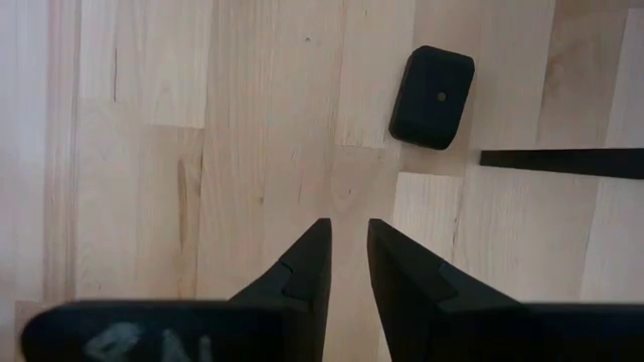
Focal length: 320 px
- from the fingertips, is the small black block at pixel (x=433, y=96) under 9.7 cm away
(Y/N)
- N.
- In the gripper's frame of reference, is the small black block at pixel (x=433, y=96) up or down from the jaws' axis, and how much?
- 3.4 cm up.
